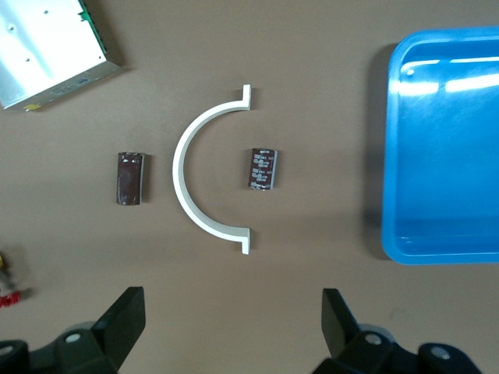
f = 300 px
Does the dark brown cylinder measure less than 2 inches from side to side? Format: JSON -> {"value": true}
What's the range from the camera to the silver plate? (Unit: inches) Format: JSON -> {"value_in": 12.5}
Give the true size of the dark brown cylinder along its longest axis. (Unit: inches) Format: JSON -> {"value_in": 2.5}
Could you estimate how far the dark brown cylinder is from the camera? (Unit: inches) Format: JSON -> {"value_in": 14.1}
